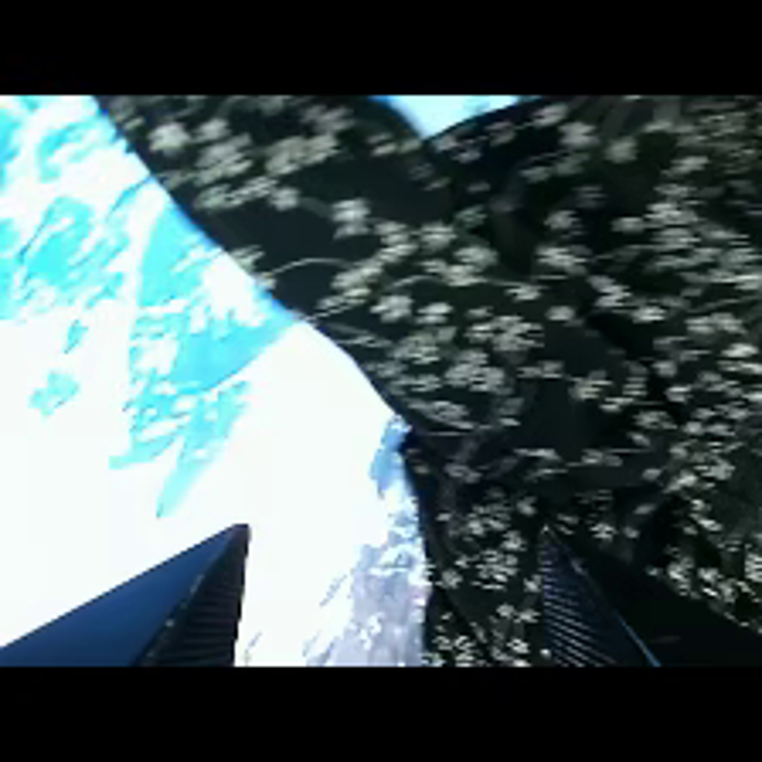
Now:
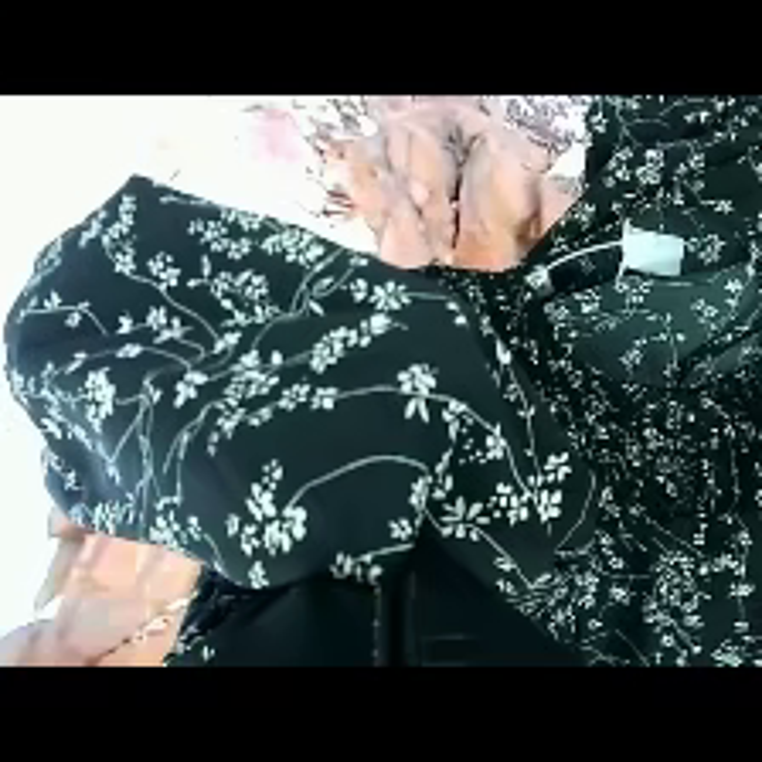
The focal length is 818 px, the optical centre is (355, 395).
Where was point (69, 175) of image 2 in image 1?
out of view
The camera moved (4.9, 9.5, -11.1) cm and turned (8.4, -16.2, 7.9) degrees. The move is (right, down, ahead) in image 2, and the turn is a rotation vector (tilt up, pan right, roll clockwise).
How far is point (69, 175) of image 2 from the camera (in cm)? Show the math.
Same point in image 1: out of view, so can't triangulate
Depth by eye ≈ 37.8 cm
